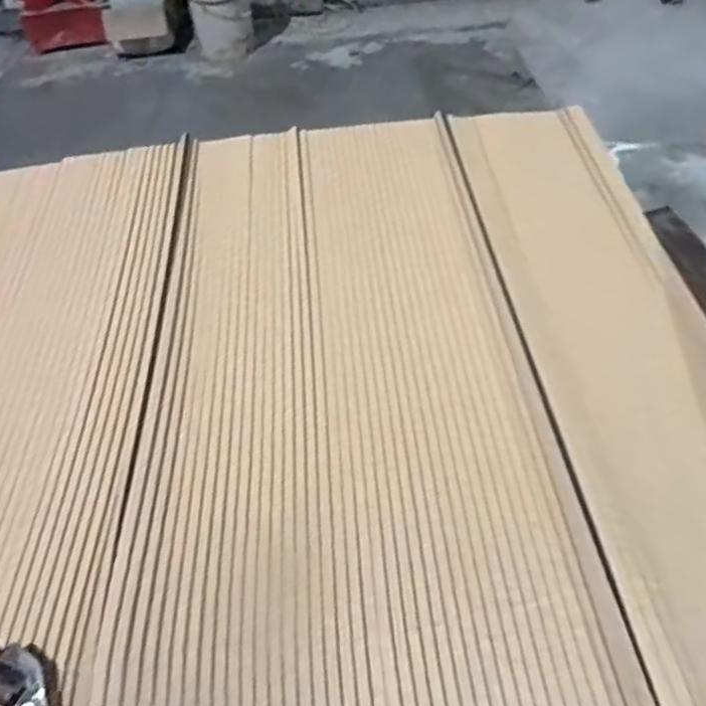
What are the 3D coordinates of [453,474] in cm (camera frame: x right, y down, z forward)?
(9.6, 11.5, 59.1)

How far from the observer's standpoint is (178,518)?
573 mm

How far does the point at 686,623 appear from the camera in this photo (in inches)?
18.94

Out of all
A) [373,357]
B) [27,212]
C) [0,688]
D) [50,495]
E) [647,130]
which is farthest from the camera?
[647,130]

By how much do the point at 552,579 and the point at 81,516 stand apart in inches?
16.69

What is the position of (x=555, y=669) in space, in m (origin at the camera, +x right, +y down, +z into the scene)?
(0.155, 0.240, 0.480)

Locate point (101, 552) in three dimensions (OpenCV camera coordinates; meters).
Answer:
(-0.223, 0.176, 0.558)

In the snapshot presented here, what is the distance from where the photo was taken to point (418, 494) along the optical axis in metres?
0.579

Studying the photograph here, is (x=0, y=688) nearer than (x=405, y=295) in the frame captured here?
Yes

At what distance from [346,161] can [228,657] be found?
25.87 inches

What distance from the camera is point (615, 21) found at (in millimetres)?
1409

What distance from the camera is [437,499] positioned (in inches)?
22.61

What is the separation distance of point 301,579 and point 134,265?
45.8cm

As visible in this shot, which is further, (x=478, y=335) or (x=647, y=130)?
(x=647, y=130)

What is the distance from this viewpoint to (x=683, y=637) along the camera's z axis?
475 mm

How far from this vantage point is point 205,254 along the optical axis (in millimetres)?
782

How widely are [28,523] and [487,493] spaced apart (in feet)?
1.412

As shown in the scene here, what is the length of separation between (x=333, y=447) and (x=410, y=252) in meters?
0.293

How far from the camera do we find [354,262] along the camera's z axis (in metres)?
0.775

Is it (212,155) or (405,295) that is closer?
(405,295)

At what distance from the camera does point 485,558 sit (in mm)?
536

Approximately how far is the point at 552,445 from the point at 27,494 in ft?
1.671

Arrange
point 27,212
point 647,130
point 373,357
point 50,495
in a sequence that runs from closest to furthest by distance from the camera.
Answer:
point 50,495
point 373,357
point 27,212
point 647,130
